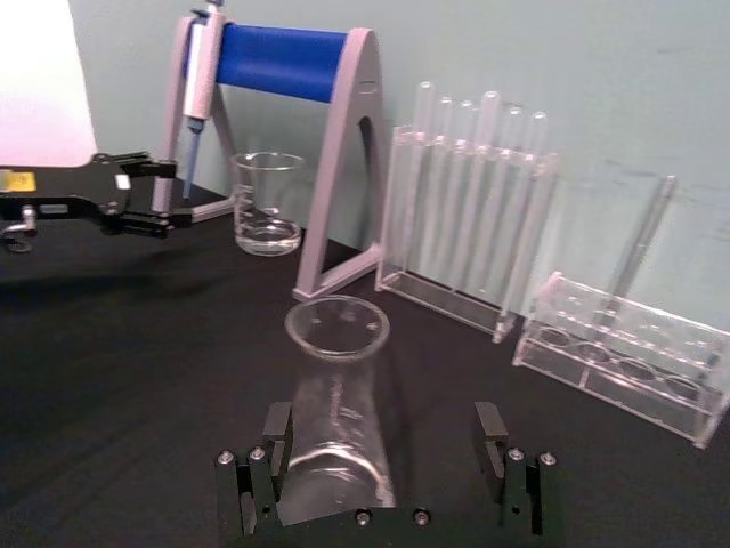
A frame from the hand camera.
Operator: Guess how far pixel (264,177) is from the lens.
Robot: 537 mm.
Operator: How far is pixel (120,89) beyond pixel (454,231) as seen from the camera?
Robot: 355 mm.
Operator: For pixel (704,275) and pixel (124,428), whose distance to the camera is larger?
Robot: Pixel (704,275).
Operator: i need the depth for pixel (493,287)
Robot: 520 mm.
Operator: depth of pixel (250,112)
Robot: 684 mm.
